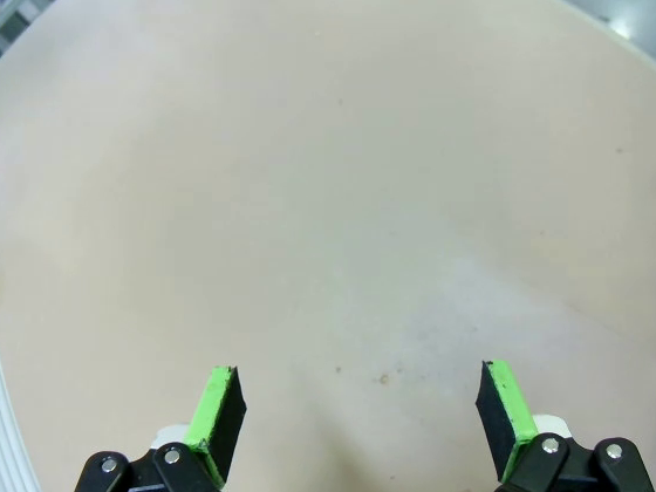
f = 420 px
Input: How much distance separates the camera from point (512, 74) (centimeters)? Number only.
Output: 27.2
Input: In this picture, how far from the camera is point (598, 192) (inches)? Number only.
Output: 8.9
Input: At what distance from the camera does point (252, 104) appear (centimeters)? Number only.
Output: 32.9
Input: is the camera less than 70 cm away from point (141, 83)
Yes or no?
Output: yes
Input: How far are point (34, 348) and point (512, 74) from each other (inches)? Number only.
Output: 17.9
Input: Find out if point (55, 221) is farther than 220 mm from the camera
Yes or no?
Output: yes
